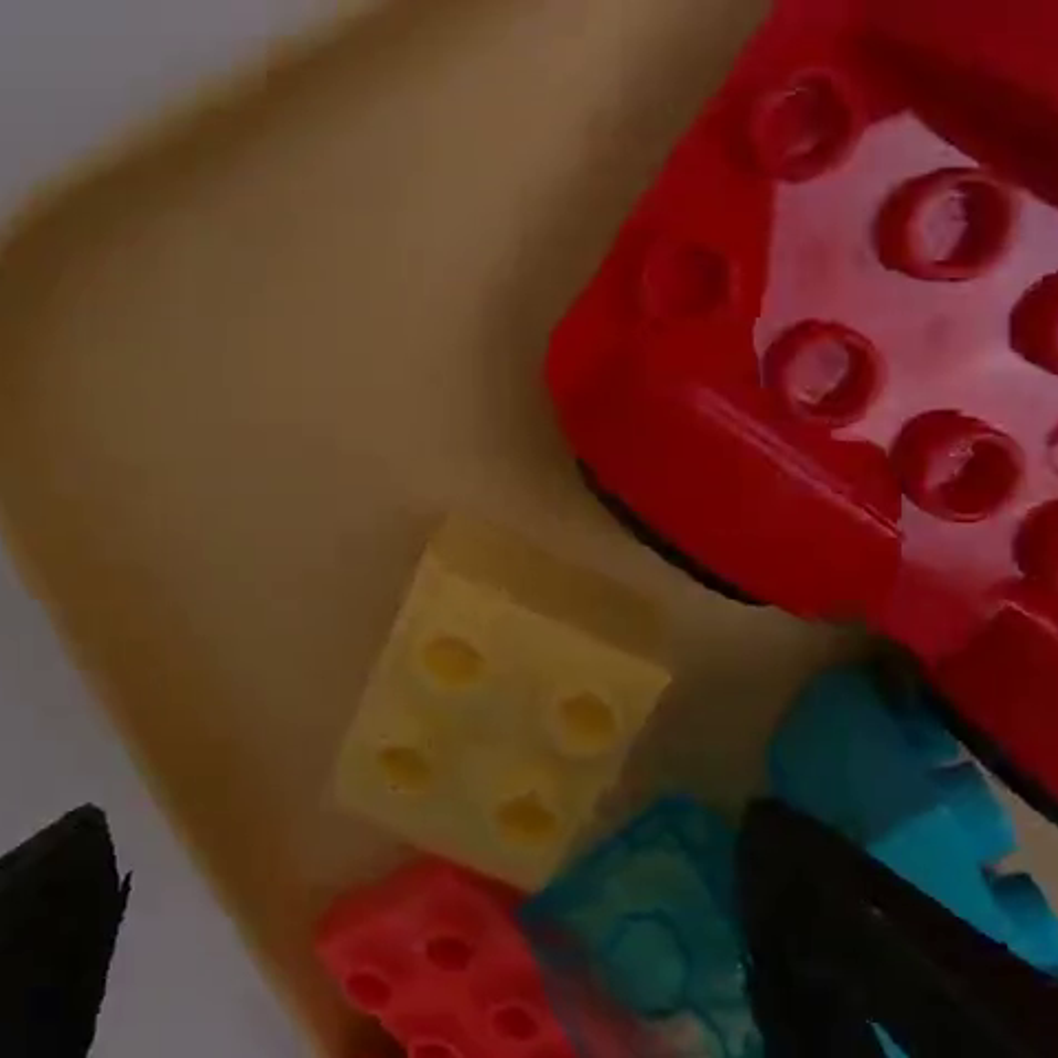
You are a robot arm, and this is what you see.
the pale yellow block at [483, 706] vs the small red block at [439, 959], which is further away The small red block
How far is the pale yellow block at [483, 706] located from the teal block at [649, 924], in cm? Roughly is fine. Roughly 4 cm
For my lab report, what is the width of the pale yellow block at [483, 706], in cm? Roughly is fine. Roughly 3 cm
